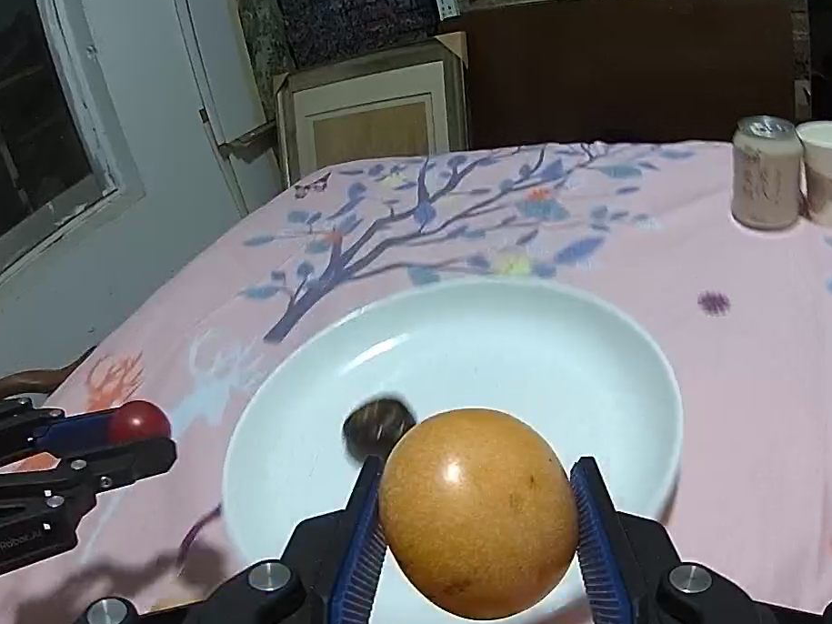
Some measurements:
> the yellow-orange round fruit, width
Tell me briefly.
Approximately 3.7 cm.
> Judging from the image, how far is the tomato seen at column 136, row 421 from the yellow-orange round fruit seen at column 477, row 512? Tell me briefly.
Straight line: 19.5 cm.
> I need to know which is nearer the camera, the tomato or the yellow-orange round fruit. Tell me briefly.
The closer one is the yellow-orange round fruit.
